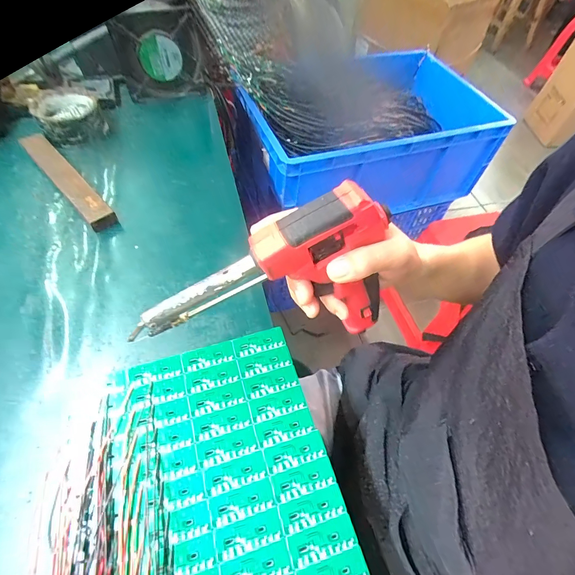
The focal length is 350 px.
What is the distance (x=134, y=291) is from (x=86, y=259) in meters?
0.072

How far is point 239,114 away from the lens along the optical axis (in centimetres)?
76.1

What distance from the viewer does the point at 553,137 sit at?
1.835 metres

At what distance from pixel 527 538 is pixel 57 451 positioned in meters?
0.317

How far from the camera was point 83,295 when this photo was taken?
351mm

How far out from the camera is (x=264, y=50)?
1149 mm

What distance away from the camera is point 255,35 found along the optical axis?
3.557 feet

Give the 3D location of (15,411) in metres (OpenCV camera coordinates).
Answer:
(-0.226, 0.103, 0.287)

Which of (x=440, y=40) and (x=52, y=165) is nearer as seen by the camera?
(x=52, y=165)

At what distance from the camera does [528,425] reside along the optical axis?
187mm

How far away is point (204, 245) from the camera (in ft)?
1.305

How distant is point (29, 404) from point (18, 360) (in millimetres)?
46

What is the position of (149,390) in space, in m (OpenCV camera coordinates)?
(-0.119, 0.089, 0.298)

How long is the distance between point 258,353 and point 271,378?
2.6 cm

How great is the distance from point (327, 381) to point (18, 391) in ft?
1.157

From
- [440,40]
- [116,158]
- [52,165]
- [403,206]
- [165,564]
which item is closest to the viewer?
[165,564]

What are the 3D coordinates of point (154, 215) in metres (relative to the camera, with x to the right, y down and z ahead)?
(-0.163, -0.089, 0.424)

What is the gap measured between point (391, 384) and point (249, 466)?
218mm

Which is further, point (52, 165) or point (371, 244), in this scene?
point (52, 165)

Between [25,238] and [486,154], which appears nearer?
[25,238]

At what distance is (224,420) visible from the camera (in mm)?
287

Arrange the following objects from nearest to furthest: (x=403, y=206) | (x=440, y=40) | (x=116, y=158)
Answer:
1. (x=116, y=158)
2. (x=403, y=206)
3. (x=440, y=40)

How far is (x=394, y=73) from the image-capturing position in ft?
3.415
